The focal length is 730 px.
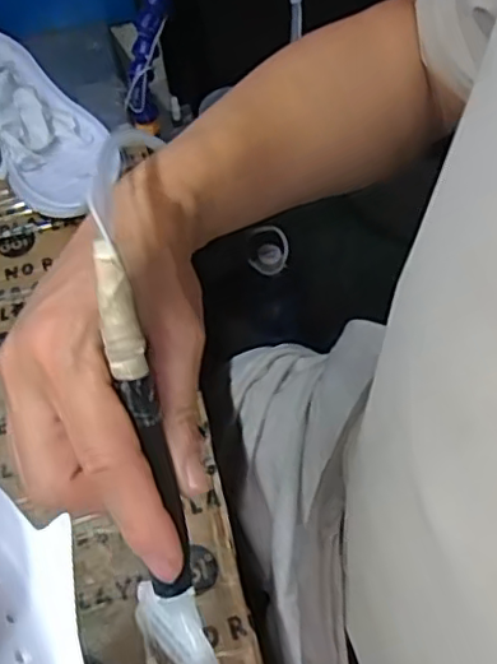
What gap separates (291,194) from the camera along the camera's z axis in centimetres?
37.9

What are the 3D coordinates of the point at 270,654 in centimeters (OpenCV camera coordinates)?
(1.6, 23.6, 55.1)

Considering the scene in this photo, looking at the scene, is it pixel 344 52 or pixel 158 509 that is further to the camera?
pixel 344 52

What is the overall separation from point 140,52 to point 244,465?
377mm

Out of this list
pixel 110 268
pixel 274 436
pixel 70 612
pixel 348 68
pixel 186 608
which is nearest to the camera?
pixel 110 268

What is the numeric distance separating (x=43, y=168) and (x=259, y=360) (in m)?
0.264

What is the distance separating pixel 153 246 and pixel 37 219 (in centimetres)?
39.2

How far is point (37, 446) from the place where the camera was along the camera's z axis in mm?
267

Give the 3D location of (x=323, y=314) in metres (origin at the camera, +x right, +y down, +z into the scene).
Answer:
(0.149, -0.037, 1.461)

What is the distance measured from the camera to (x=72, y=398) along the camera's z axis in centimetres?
25.2

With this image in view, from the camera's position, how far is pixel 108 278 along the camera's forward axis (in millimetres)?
251

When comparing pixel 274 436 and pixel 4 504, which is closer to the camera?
pixel 4 504

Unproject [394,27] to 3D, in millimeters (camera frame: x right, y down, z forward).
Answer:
(78, -162, 380)

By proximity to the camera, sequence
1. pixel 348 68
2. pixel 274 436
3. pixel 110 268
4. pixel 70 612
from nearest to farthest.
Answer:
1. pixel 110 268
2. pixel 70 612
3. pixel 348 68
4. pixel 274 436

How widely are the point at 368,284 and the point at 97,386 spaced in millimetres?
1254

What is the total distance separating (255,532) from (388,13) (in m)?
0.407

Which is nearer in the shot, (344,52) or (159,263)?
(159,263)

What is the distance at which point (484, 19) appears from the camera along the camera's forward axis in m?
0.289

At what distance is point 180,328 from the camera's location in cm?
28.1

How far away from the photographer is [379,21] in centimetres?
38.6

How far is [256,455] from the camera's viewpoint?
611 mm

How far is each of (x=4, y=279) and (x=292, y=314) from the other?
34.82 inches

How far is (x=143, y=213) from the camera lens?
0.985 ft
